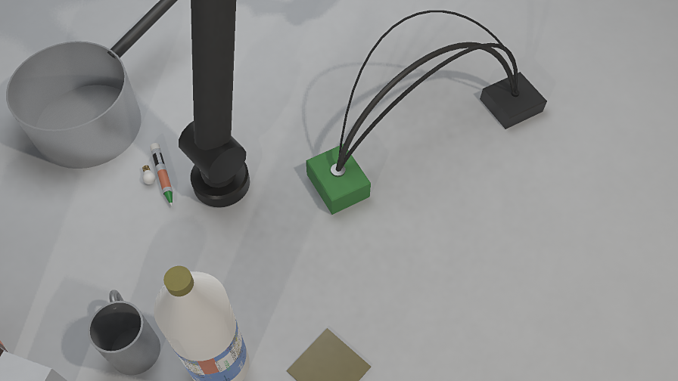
Operator: What's the distance from my viewpoint to point column 65, row 95? Use a full sentence.
Robot: Point column 65, row 95 has a depth from the camera of 124.5 centimetres.
Operator: depth from camera for the bottle at column 201, row 326
Use a full sentence.
Robot: Relative to the camera, the bottle at column 201, row 326 sits at a depth of 75.4 centimetres.
Operator: Could you estimate how far the marker at column 162, row 172 is from the camera? Use a full sentence.
Robot: As far as I can tell, the marker at column 162, row 172 is 113.9 centimetres from the camera.
Operator: Any idea how far the mug at column 122, row 332 is from point column 654, row 67? Use a full sentence.
Robot: Going straight from the mug at column 122, row 332 to point column 654, row 67 covers 110.2 centimetres.
Operator: Which one is farther, camera-wise: the mug at column 122, row 332 or the pot at column 79, row 97? Use a full sentence.
Robot: When the mug at column 122, row 332 and the pot at column 79, row 97 are compared by camera distance, the farther is the pot.
Operator: What depth would a depth sensor at the camera report for point column 647, row 82? Tell me briefly.
Robot: Point column 647, row 82 is at a depth of 127.6 centimetres.
Operator: Which sits further from the lens, point column 654, row 67 or point column 133, row 362? Use a full sentence.
Robot: Of point column 133, row 362 and point column 654, row 67, the one farther from the camera is point column 654, row 67.
